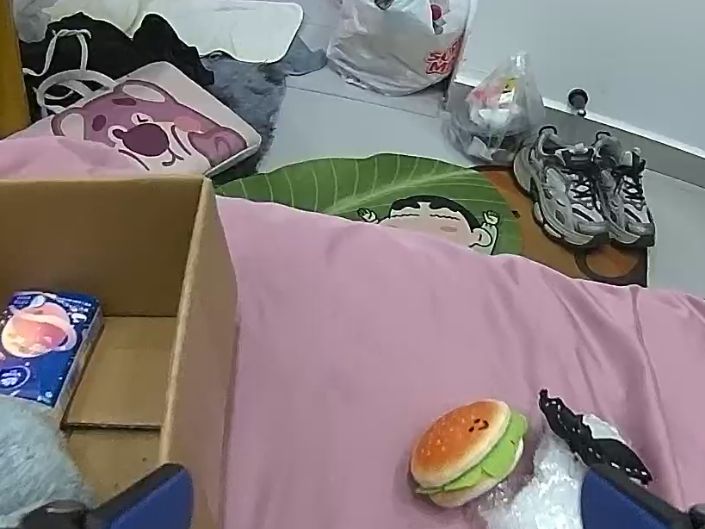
The horizontal direction the plush hamburger must move in the image to reach the cardboard box at 143,244 is left.
For the cardboard box at 143,244 to get to the blue tissue pack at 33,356, it must be dragged across the image to the left.
the on-screen vertical direction for getting the plush hamburger to the blue tissue pack is up
